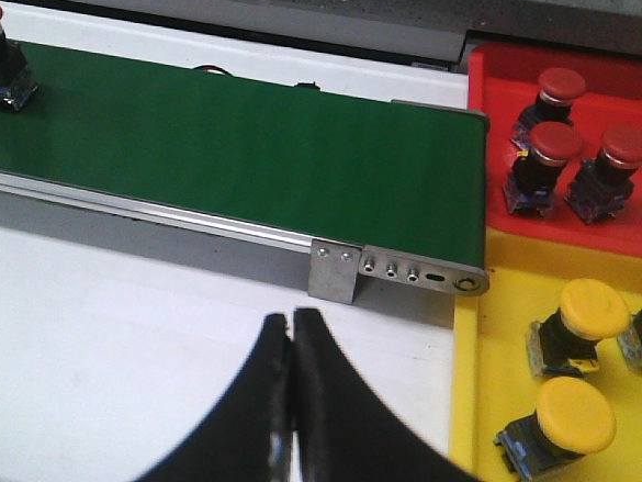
<question>Estimate the left/right move needed to align the gripper with the yellow tray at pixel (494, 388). Round it.</question>
<answer>Right 5 inches.</answer>
<question>Which direction along the image's vertical axis must the gripper shift to point at the yellow button at pixel (574, 415)?</question>
<answer>Down.</answer>
<question>How far is the yellow tray from the tool's pointing line, up or down, in the wrist camera image? Round it.</question>
<answer>Down 7 inches.</answer>
<question>Please report the distance between the lens and the yellow tray. Round it.</question>
<answer>14 inches.</answer>
